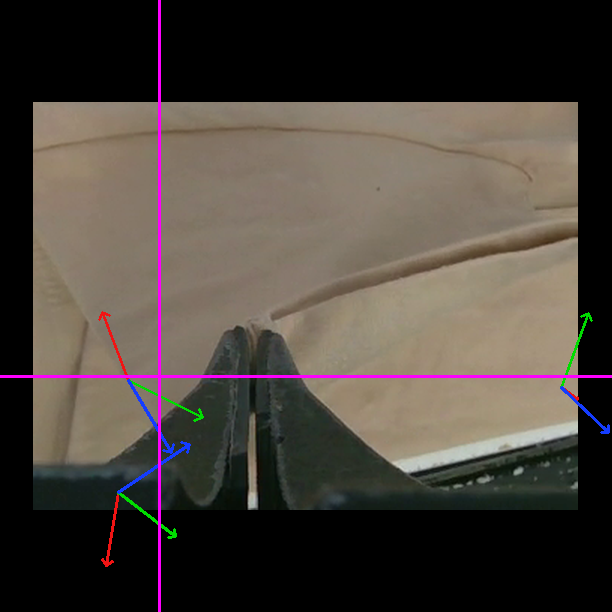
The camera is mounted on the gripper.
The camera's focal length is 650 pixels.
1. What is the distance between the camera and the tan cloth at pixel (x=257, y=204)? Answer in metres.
roughly 0.328 m
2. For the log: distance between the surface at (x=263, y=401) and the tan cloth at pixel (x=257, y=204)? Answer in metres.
roughly 0.236 m
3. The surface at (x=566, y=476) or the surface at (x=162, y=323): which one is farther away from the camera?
the surface at (x=566, y=476)
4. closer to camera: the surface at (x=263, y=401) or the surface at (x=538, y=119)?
the surface at (x=263, y=401)
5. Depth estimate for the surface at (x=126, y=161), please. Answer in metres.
roughly 0.310 m
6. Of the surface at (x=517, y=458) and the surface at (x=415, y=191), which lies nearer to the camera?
the surface at (x=415, y=191)
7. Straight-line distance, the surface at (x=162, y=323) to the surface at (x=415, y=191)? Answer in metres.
roughly 0.150 m
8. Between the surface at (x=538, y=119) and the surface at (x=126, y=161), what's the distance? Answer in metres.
roughly 0.230 m
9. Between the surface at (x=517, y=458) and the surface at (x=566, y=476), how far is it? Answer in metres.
roughly 0.038 m
